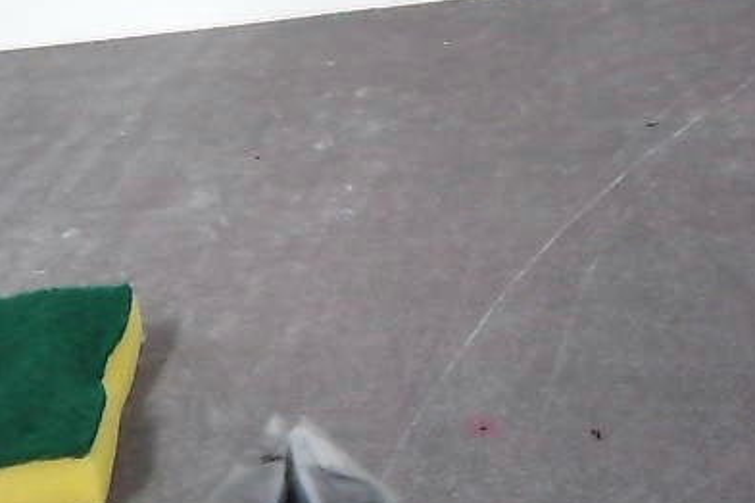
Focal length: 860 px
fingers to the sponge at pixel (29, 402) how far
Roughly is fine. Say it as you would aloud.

One hundred ninety-six millimetres.

